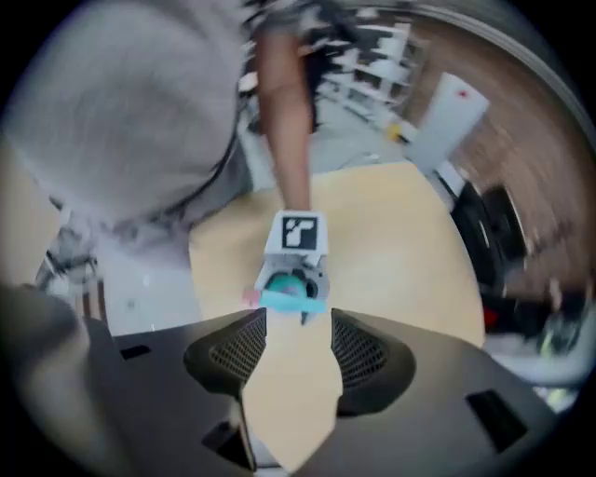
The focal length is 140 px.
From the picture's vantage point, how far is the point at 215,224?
431mm

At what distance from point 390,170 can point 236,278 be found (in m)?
0.76

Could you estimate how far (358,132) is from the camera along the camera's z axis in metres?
1.82

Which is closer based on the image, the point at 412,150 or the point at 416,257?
the point at 416,257

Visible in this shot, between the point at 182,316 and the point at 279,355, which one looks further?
the point at 182,316

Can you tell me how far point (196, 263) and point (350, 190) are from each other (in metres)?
0.58

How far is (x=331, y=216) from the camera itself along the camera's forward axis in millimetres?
449

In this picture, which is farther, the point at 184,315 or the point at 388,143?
the point at 388,143

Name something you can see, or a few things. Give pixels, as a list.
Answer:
- bottle (290, 292)

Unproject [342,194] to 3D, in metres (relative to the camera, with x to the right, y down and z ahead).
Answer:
(0.161, -0.171, 0.480)

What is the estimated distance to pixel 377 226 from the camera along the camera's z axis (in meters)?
0.44

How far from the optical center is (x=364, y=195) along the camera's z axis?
0.48 meters

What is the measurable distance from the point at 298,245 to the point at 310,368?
36.4cm

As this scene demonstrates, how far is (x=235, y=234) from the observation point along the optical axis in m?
0.42

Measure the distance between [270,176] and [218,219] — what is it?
49.15 inches

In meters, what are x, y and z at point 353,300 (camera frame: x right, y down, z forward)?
(0.160, 0.169, 0.370)

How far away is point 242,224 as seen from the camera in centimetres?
43.2

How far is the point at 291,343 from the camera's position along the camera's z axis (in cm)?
33.2
